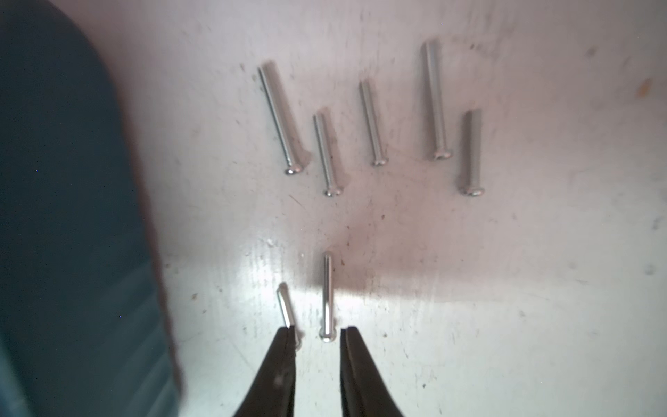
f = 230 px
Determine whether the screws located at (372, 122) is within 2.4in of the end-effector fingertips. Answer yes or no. No.
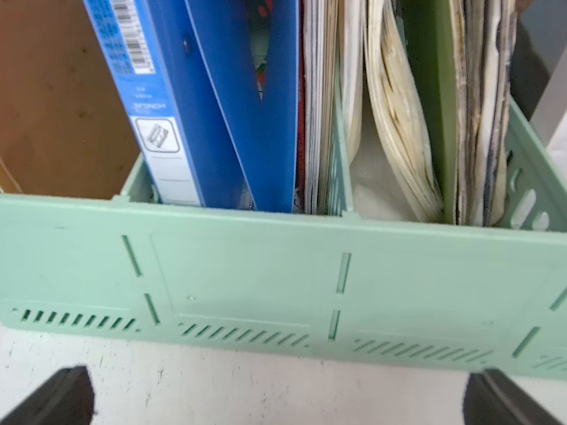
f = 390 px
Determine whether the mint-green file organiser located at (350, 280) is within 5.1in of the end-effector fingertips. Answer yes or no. Yes.
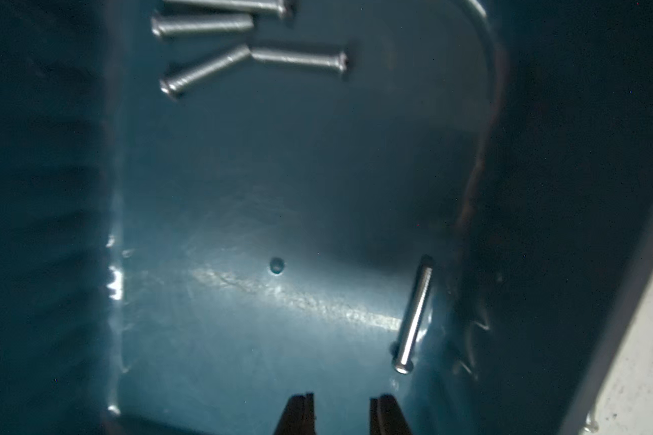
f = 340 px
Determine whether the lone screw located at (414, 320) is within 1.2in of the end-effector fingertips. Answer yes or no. No.
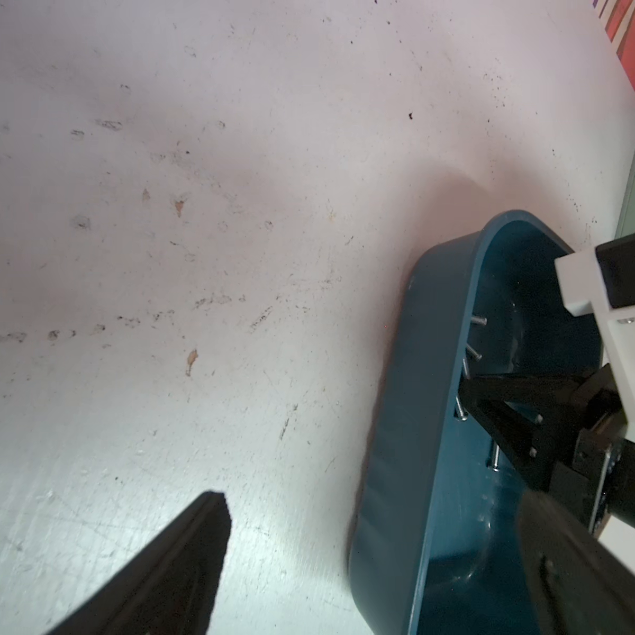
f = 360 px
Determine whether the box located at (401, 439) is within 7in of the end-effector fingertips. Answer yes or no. Yes.
